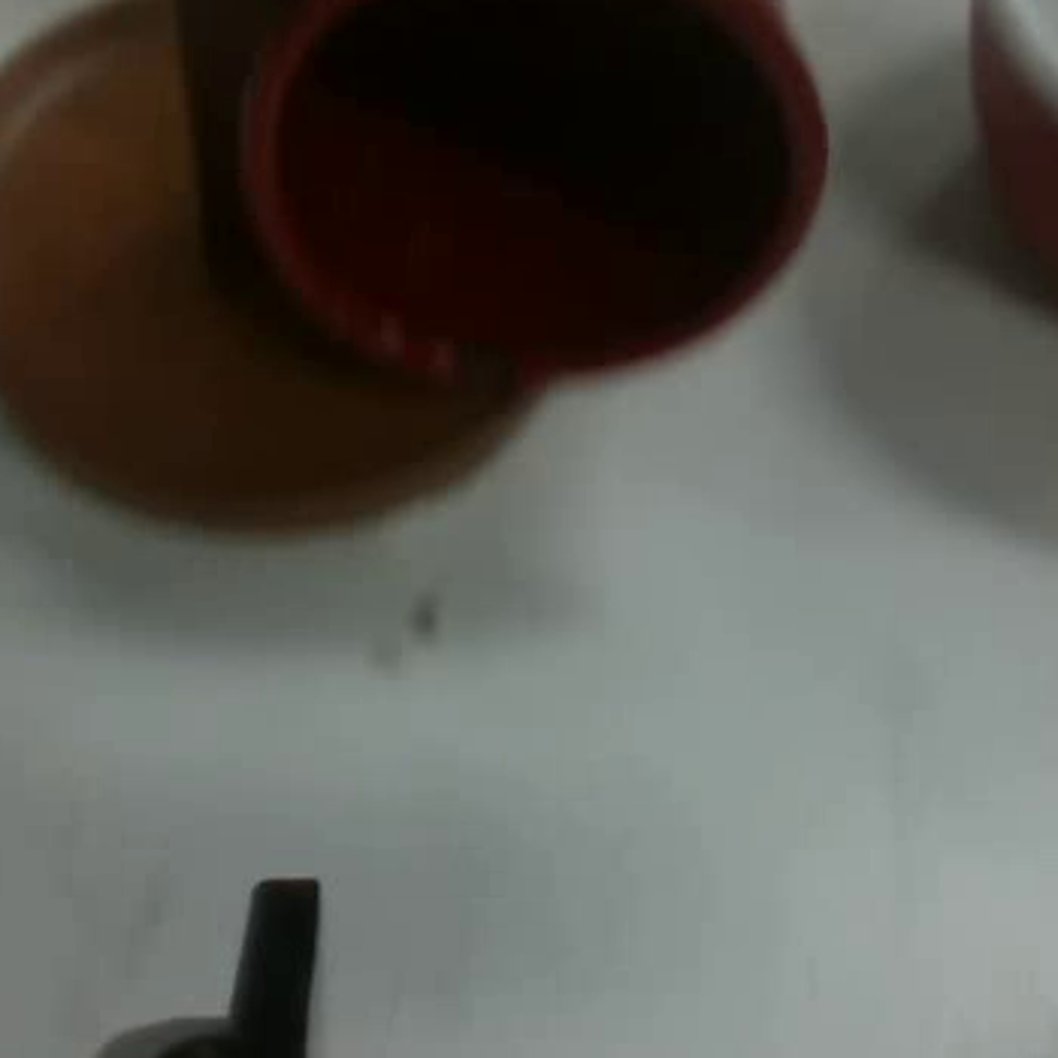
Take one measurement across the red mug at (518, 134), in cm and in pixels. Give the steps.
Real span ~ 10.1 cm
Edges: (243, 134), (823, 134)
Span in pixels = 823 - 243 = 580 px
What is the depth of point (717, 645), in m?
0.383
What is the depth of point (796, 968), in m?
0.347
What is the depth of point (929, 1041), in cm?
34.1
